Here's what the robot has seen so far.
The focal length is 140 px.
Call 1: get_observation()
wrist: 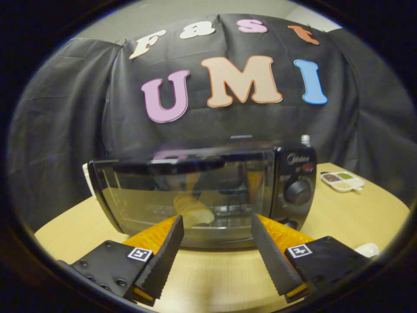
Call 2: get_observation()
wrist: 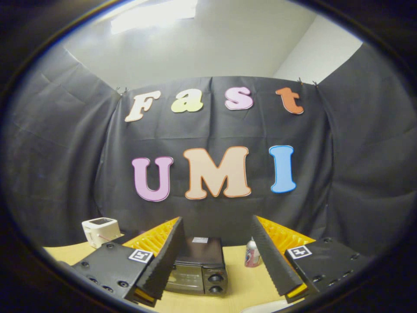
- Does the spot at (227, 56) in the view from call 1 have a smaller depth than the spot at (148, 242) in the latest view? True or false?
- false
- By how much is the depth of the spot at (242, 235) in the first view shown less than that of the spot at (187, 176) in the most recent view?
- 555 millimetres
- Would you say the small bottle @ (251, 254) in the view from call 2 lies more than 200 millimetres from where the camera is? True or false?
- true
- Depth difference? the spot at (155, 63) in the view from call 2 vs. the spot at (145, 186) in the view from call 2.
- about 799 millimetres
